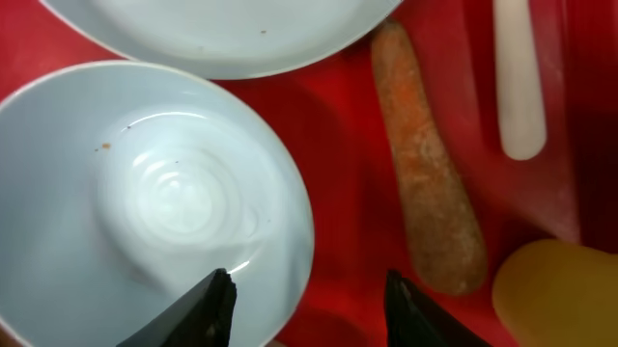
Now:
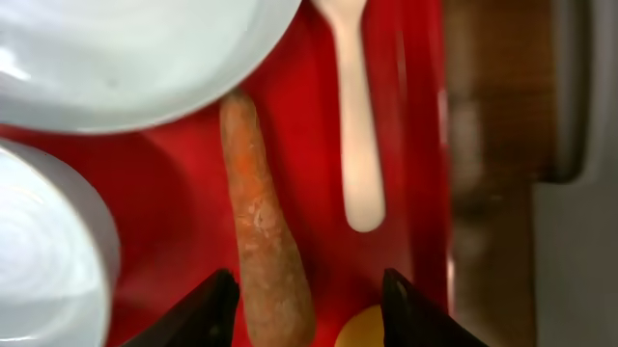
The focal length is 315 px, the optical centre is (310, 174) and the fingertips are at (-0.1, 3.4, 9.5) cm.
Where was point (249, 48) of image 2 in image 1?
out of view
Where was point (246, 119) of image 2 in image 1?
[404, 46]
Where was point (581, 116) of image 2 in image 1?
out of view
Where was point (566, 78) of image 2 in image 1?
out of view
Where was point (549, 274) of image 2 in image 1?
out of view
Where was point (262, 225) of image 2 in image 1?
[431, 154]
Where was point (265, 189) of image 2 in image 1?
[428, 118]
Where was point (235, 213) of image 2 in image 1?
[395, 149]
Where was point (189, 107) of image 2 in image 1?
[348, 41]
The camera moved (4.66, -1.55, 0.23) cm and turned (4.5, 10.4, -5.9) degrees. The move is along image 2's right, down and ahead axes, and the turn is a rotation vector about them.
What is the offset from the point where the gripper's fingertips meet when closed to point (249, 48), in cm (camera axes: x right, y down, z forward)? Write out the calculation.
Same point in image 1: out of view, so can't triangulate
Depth by eye ~ 13.4 cm
Right of the camera = (x - centre x) * depth / focal length = (249 - 310) * 13.4 / 315 = -2.6 cm
Down from the camera = (y - centre y) * depth / focal length = (48 - 174) * 13.4 / 315 = -5.4 cm
Offset = (right, down, depth) - fingertips = (-2.6, -5.4, 13.4) - (-0.1, 3.4, 9.5) = (-2.5, -8.8, 3.9) cm
Is that point where the fingertips would close? no
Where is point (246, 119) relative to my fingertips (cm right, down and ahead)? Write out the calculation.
Same point in image 1: (404, 46)
Lens distortion: small
Without the rotation = (404, 46) rotated by (-4.5, -10.4, 5.9) degrees = (353, 85)
Parallax in x = 353 - 246 = 107 px
Pixels from centre = 353 - 310 = 43 px
Depth = (focal length * move right - pixels from centre * move ahead) / parallax = (315 * 4.66 - 43 * 0.23) / 107 = (1467.9 - 9.89) / 107 = 1458.01 / 107 = 13.6 cm
Right of the camera = (x - centre x) * depth / focal length = (246 - 310) * 13.6 / 315 = -2.8 cm
Down from the camera = (y - centre y) * depth / focal length = (119 - 174) * 13.6 / 315 = -2.4 cm
Offset = (right, down, depth) - fingertips = (-2.8, -2.4, 13.6) - (-0.1, 3.4, 9.5) = (-2.7, -5.8, 4.1) cm
Is that point where the fingertips would close? no
